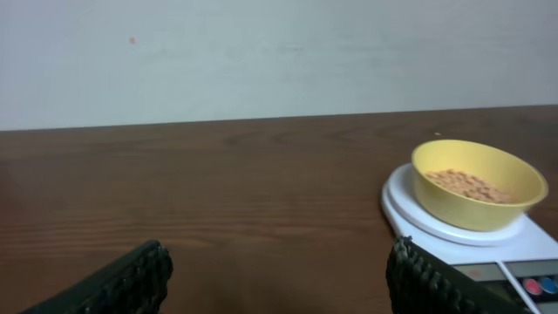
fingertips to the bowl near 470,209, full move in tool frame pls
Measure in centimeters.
right: 17.4cm / down: 8.4cm / forward: 14.0cm

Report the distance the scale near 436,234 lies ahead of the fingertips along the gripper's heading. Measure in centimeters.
about 15.1cm

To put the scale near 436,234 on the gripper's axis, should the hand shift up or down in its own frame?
down

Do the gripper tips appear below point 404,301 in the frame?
no

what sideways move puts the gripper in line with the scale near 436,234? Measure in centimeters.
right: 15.8cm

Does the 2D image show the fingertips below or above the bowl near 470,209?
below

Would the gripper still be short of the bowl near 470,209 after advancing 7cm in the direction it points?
yes

